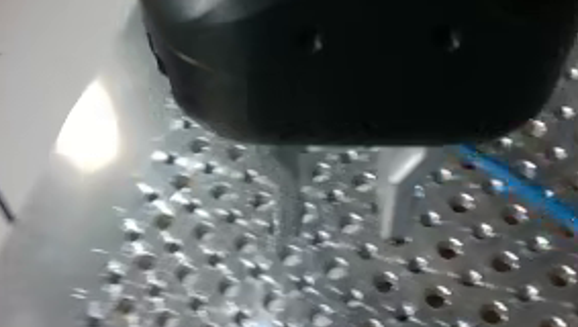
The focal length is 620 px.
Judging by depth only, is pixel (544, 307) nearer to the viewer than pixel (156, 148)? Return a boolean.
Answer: true
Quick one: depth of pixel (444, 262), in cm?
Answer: about 23.7 cm
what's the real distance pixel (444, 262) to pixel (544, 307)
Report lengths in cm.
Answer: about 3.8 cm
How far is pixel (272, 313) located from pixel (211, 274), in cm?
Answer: about 3.2 cm
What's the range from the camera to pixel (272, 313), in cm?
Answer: about 24.2 cm
